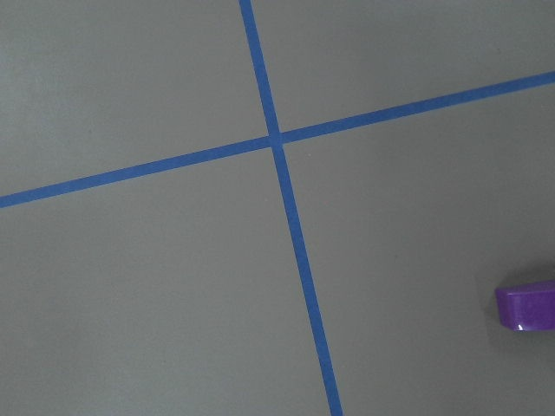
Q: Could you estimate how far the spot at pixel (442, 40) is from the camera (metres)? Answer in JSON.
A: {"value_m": 0.349}
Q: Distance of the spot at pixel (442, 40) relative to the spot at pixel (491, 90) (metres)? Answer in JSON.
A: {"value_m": 0.060}
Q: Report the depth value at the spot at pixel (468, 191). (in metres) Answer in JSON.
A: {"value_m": 0.344}
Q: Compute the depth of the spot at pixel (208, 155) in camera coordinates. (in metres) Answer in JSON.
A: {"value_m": 0.351}
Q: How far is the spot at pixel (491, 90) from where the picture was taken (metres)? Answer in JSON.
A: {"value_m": 0.346}
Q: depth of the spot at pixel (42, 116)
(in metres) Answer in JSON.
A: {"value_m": 0.357}
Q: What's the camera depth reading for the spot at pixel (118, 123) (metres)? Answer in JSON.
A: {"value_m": 0.355}
